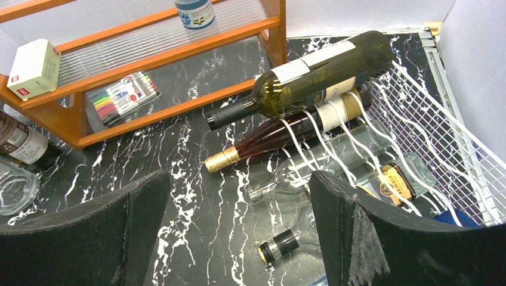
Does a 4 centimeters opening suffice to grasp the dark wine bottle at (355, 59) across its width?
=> no
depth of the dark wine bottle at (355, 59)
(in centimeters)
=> around 36.9 centimeters
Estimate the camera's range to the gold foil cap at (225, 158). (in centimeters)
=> around 46.5 centimeters
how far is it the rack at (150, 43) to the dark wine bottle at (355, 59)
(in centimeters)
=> around 37.0 centimeters
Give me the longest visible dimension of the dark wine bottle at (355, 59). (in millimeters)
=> around 289 millimeters
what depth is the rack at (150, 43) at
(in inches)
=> around 19.2 inches
